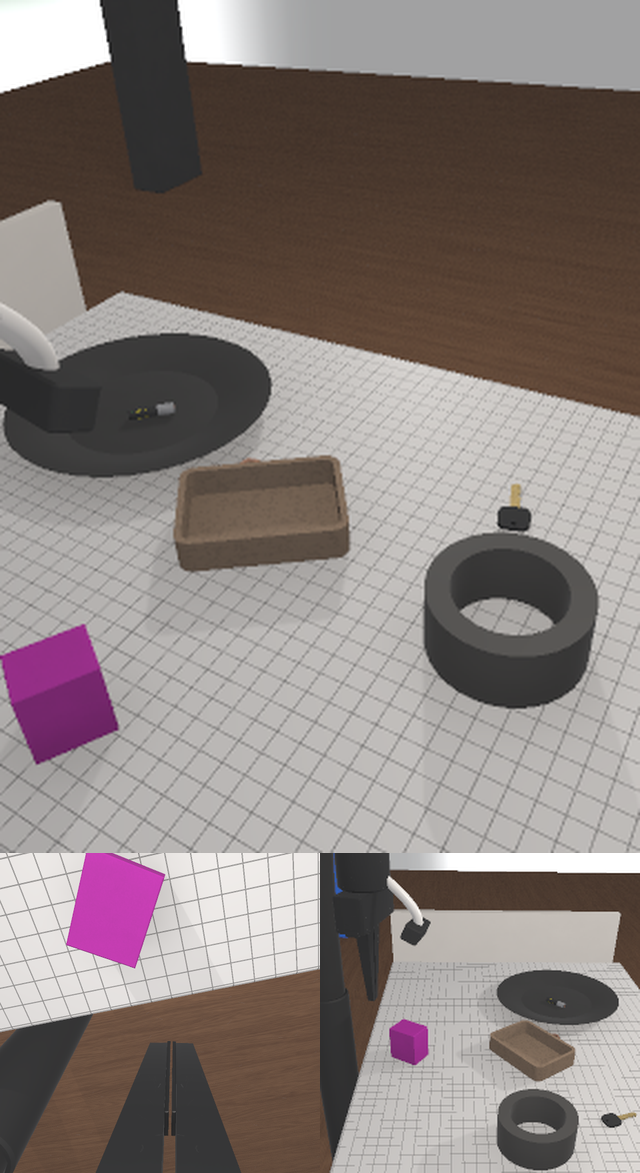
Work out how far the block at (114, 907) is from the camera's viewpoint. (in inches)
approximately 6.5 inches

Could you tell me how far apart pixel (55, 1002) and the block at (114, 907) really are? (in inches)
approximately 4.6 inches

So how far is pixel (150, 912) from pixel (126, 915)? (in inches)
approximately 0.5 inches

Which sits in front relative to the camera, pixel (149, 997) or pixel (274, 992)?
pixel (149, 997)

the depth at pixel (117, 897)? (in inches)
approximately 6.4 inches

Pixel (150, 912) and pixel (306, 924): which is further from the camera?
pixel (306, 924)

pixel (126, 915) or pixel (55, 1002) nearer to camera
pixel (126, 915)

